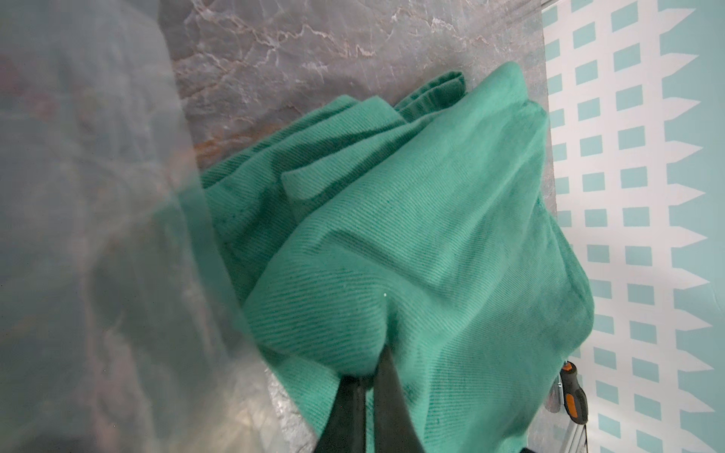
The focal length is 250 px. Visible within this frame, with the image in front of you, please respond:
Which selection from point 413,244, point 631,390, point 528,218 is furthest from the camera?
point 631,390

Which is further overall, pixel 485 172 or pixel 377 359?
pixel 485 172

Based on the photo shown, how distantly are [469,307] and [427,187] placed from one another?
6.6 centimetres

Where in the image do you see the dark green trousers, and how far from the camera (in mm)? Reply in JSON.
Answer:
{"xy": [431, 235], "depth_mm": 125}

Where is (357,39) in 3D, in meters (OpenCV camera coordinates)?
(-0.005, -0.102, 0.152)

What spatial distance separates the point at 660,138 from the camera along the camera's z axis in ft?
1.301

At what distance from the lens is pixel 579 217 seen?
48.2cm

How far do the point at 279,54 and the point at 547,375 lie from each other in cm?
29.7

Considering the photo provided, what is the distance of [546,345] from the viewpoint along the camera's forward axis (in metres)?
0.223

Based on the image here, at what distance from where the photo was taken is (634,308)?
436 millimetres

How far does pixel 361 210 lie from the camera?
0.103 meters

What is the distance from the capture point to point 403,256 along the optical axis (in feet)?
0.371

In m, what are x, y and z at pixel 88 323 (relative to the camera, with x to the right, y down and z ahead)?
(-0.082, 0.029, 0.075)

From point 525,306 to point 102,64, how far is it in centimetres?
27.1

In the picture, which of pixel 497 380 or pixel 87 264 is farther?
pixel 497 380

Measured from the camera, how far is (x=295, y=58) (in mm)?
125

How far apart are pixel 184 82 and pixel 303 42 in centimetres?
6.2

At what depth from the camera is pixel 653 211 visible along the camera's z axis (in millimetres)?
409
